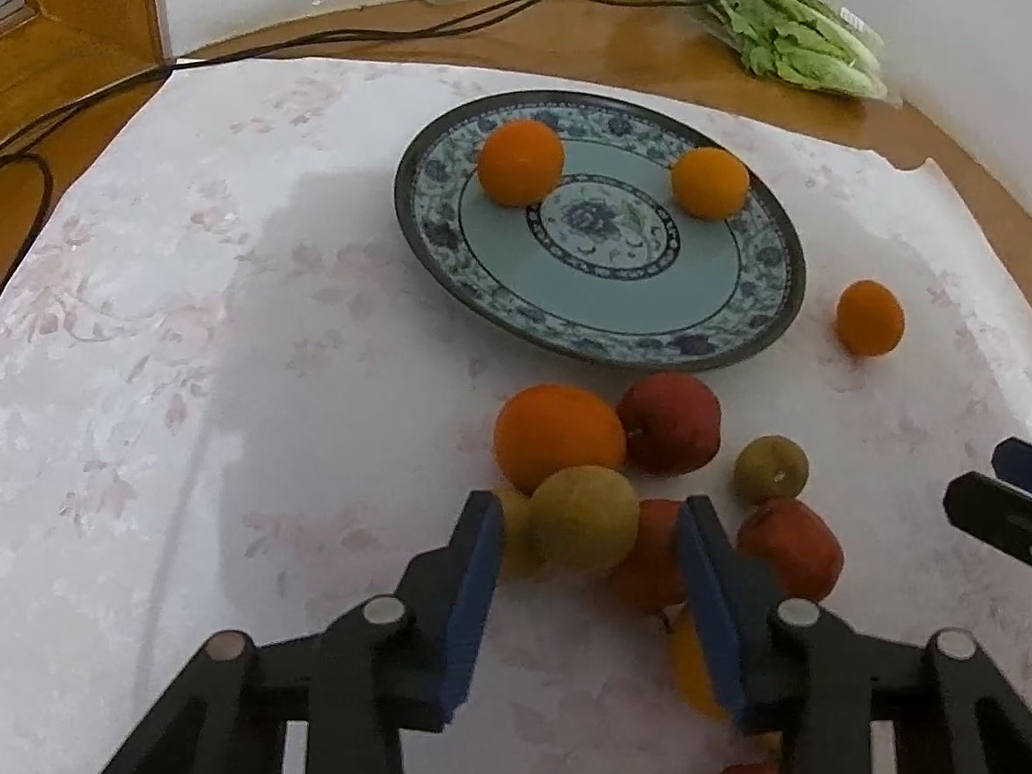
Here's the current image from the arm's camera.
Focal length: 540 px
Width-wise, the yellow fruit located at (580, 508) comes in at 25 mm.
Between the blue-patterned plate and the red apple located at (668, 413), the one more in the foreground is the red apple.
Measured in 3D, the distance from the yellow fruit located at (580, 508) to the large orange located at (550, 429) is 26 mm.
